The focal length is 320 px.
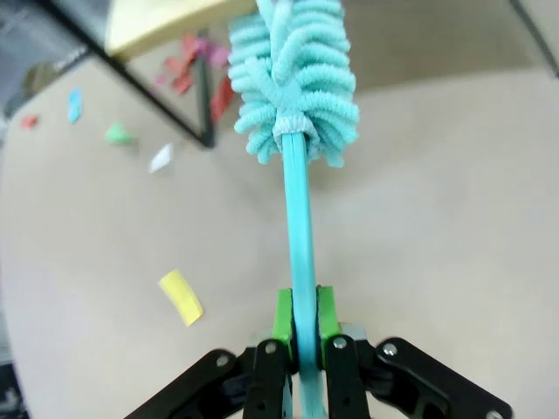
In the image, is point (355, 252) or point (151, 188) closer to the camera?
point (355, 252)

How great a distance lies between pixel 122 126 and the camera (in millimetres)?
324

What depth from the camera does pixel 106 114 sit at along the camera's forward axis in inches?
13.12

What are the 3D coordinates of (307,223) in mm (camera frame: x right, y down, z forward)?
(10, 4, 127)

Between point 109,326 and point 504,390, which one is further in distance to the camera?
point 109,326

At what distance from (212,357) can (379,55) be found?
30.1 cm

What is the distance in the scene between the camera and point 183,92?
1.031 feet

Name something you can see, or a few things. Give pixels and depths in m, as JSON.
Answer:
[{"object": "teal duster", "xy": [292, 78], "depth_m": 0.122}]

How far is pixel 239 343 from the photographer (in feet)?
0.874

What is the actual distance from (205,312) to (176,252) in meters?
0.063

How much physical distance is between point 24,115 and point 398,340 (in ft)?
1.899

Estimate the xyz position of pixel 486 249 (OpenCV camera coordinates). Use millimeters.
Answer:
(179, 30, 240)

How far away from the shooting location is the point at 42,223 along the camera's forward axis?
331 millimetres

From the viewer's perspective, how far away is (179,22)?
136 millimetres

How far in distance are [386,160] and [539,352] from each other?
246mm

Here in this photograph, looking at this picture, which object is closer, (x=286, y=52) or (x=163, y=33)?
(x=286, y=52)

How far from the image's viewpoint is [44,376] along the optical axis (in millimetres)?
301

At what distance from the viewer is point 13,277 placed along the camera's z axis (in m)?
0.332
